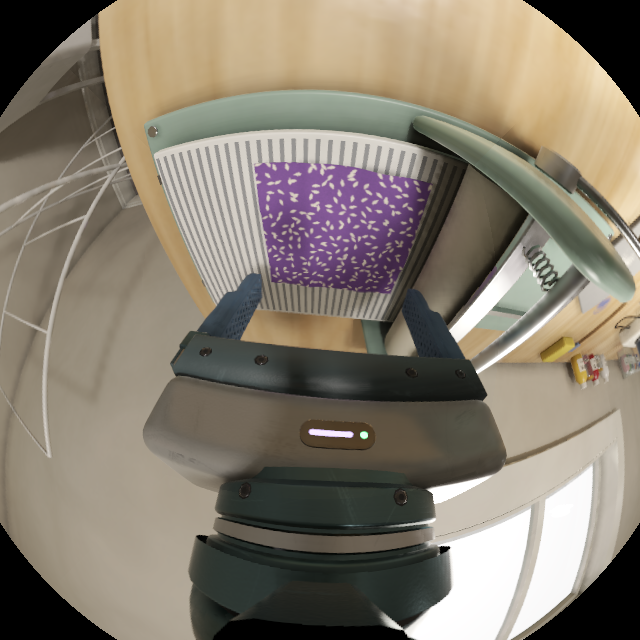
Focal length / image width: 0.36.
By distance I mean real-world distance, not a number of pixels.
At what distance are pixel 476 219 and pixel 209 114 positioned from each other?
0.201m

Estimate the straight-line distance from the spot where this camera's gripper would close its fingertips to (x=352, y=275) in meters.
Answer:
0.064

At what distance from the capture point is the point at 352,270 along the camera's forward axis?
0.697 ft

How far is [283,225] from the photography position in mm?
177

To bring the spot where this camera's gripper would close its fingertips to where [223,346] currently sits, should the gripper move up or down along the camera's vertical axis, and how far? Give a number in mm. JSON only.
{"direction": "down", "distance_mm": 29}

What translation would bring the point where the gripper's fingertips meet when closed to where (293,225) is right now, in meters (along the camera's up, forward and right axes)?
(0.057, 0.013, -0.032)

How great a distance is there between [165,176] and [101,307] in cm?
74.5

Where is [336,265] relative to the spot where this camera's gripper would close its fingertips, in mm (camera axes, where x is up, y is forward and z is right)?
(31, 49, 6)

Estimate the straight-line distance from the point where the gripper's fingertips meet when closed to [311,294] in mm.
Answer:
93

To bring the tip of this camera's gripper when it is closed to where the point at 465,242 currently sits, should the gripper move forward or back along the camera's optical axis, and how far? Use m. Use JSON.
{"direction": "back", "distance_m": 0.045}

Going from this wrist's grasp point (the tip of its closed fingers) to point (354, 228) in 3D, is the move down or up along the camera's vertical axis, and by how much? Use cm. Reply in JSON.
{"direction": "up", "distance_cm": 5.4}

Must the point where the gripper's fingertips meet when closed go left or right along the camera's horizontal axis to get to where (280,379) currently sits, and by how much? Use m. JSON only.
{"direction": "left", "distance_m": 0.022}

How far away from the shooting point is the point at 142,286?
1.903ft

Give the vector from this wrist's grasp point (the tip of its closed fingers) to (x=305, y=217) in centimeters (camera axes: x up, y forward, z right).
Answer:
(6.0, 0.4, -2.1)

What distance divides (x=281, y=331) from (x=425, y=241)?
308 millimetres

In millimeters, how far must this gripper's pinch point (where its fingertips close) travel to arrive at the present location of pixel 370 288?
84

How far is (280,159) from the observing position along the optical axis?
128 millimetres

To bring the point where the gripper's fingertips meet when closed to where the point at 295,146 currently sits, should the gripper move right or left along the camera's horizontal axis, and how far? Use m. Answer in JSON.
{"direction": "left", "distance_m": 0.026}

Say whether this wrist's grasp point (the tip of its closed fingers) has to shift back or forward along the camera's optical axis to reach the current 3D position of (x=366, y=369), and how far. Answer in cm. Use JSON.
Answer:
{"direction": "back", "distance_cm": 9.0}

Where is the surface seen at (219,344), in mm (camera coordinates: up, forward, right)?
(-9, 76, -36)
